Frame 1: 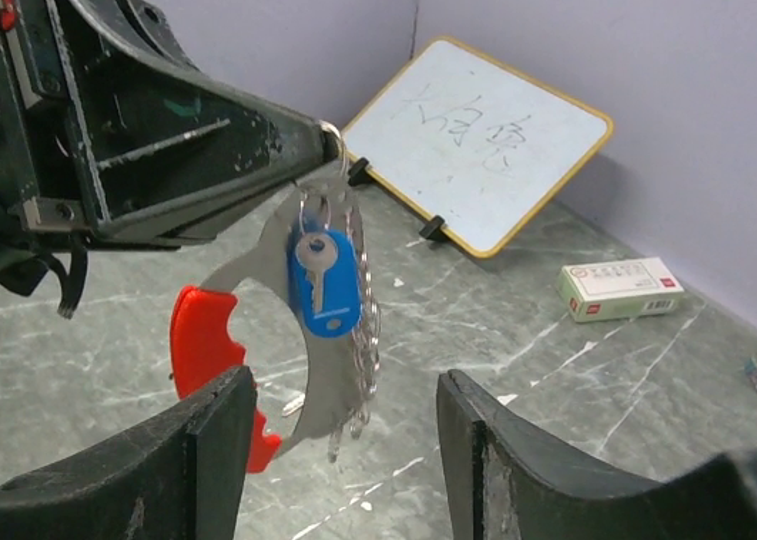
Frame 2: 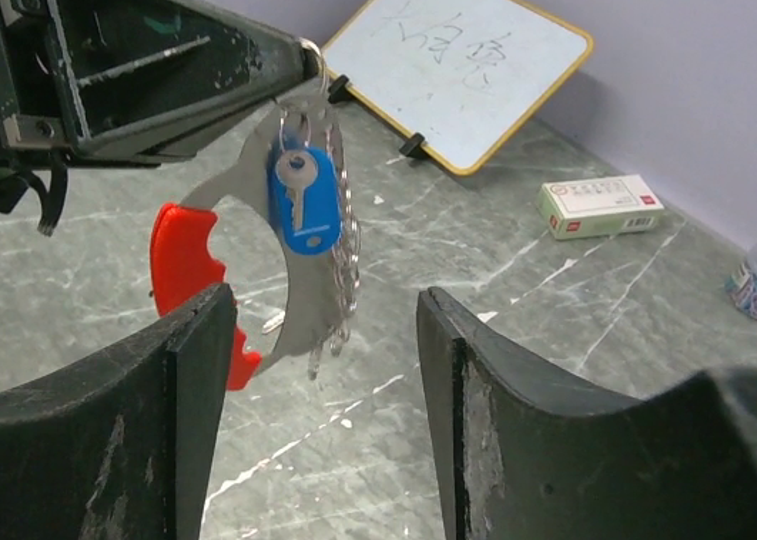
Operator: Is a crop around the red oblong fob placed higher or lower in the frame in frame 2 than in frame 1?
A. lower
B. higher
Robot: B
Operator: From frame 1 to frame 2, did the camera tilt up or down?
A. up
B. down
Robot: B
